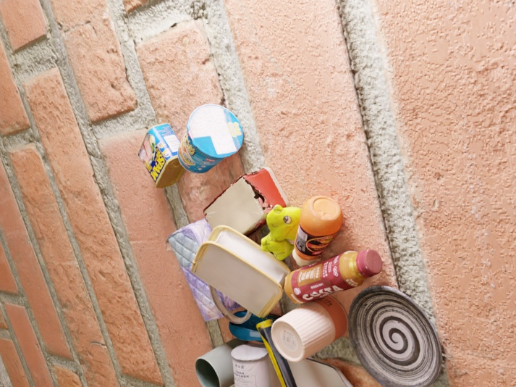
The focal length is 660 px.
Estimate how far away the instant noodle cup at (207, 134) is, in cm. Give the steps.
Edge pixels: (207, 103), (207, 171)
True size ≈ 11.8 cm
Size in the image = 171 − 103 = 68 px
Distance = focal length × true size / size in the image = 660 × 11.8 / 68 = 114.5 cm
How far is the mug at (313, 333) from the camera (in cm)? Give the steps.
Edge pixels: (276, 348), (343, 308)
True size ≈ 13.3 cm
Size in the image = √((343 − 276)² + (348 − 308)²) = 78 px
Distance = focal length × true size / size in the image = 660 × 13.3 / 78 = 112.5 cm
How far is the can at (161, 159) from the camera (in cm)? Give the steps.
Edge pixels: (148, 130), (177, 181)
True size ≈ 11.5 cm
Size in the image = √((177 − 148)² + (181 − 130)²) = 59 px
Distance = focal length × true size / size in the image = 660 × 11.5 / 59 = 128.6 cm
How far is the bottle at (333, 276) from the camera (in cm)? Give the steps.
Edge pixels: (284, 293), (381, 258)
True size ≈ 16.3 cm
Size in the image = √((381 − 284)² + (293 − 258)²) = 103 px
Distance = focal length × true size / size in the image = 660 × 16.3 / 103 = 104.4 cm
